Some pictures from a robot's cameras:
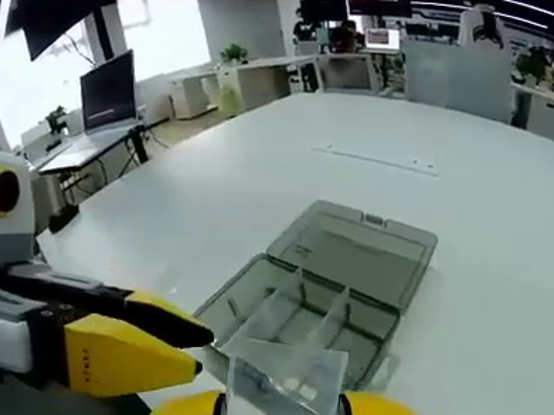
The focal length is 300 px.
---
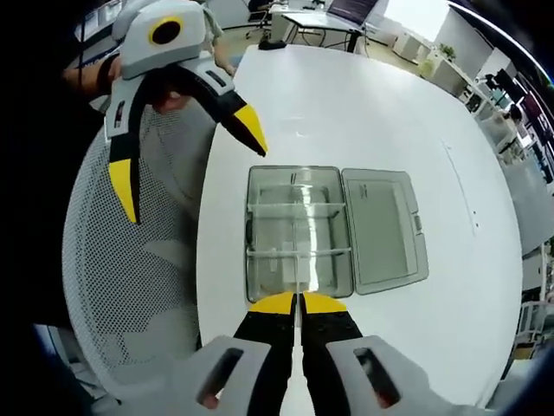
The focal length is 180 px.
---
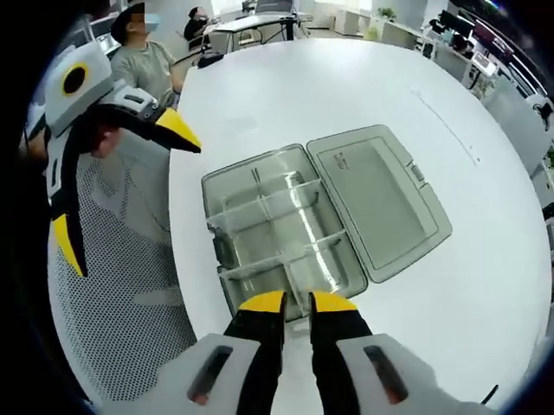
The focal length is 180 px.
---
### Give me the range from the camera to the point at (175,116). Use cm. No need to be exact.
11 centimeters.

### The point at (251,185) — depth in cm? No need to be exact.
23 centimeters.

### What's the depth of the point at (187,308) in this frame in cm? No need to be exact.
17 centimeters.

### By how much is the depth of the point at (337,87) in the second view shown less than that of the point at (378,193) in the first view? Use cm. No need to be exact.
10 centimeters.

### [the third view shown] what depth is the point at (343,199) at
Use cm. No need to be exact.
17 centimeters.

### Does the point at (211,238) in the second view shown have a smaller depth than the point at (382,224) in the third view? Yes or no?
No.

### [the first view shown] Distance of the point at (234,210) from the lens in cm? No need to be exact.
50 centimeters.

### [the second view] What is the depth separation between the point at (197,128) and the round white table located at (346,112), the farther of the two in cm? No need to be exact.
7 centimeters.

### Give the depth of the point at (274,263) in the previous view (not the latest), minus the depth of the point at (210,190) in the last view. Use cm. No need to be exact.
4 centimeters.

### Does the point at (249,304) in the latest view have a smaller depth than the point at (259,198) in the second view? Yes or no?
Yes.

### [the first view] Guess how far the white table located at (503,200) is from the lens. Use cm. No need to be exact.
43 centimeters.

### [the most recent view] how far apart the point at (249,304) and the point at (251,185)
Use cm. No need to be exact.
16 centimeters.

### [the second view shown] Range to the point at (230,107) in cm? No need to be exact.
13 centimeters.

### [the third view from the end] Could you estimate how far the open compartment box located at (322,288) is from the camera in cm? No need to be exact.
28 centimeters.

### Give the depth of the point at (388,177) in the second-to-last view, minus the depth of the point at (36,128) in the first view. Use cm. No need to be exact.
-166 centimeters.

